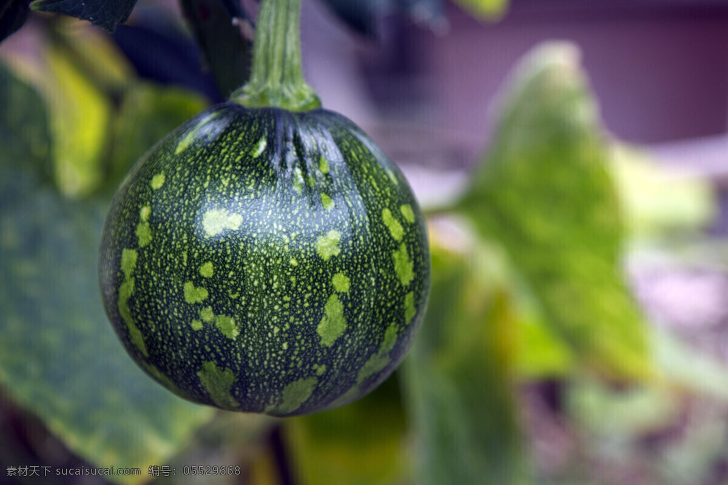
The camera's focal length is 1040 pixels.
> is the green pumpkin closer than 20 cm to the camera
No
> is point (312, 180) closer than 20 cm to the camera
No
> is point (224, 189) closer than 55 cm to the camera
Yes
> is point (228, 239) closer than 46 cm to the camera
Yes
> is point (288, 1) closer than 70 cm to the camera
Yes
